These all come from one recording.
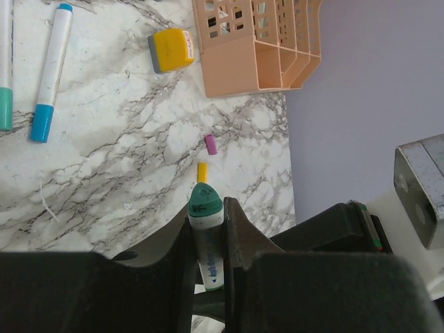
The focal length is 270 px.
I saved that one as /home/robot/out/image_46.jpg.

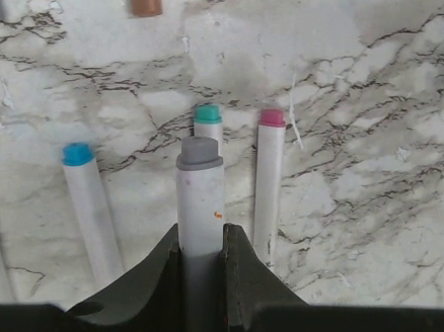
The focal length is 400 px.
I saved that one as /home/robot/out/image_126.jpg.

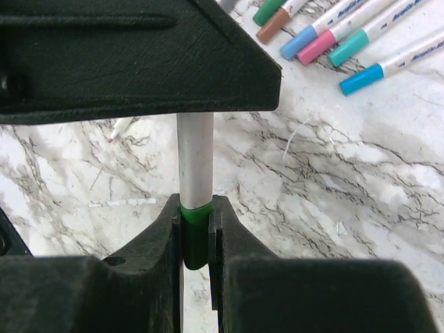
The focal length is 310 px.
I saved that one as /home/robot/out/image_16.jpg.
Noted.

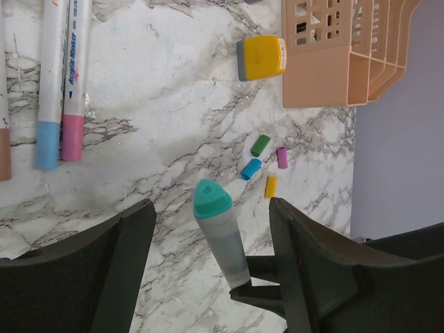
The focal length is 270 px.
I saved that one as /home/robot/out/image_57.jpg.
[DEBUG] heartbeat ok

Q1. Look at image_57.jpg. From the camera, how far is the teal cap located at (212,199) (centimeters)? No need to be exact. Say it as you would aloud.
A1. eight centimetres

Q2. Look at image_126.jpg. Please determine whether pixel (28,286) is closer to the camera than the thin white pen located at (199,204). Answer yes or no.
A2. no

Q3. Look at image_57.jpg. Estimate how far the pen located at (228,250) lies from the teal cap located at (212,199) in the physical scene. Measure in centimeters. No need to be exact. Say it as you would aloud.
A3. three centimetres

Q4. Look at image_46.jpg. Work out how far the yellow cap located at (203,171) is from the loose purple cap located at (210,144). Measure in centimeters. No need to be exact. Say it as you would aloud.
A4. four centimetres

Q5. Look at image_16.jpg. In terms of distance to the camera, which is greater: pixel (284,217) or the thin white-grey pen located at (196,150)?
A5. pixel (284,217)

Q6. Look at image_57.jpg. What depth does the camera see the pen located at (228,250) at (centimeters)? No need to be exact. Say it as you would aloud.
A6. eleven centimetres

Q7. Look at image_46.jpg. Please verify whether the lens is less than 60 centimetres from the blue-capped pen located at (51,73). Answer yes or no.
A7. yes

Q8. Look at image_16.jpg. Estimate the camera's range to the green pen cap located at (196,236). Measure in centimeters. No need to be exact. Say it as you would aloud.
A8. twelve centimetres

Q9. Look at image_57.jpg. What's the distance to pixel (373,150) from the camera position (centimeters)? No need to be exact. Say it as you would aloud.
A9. sixty-four centimetres

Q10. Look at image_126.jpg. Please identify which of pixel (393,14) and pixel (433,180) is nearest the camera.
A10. pixel (393,14)

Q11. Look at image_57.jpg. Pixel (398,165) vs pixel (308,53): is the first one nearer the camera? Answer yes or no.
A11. no

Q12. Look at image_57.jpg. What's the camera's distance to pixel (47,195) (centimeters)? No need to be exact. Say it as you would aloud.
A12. eighteen centimetres

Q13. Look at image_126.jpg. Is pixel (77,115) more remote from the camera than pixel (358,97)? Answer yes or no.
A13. no

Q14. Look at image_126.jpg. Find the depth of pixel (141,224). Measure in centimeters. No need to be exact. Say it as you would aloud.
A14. nineteen centimetres

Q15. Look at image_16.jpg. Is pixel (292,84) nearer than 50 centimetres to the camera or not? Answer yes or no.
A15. yes

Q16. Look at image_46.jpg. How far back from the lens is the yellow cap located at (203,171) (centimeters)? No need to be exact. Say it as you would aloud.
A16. forty centimetres

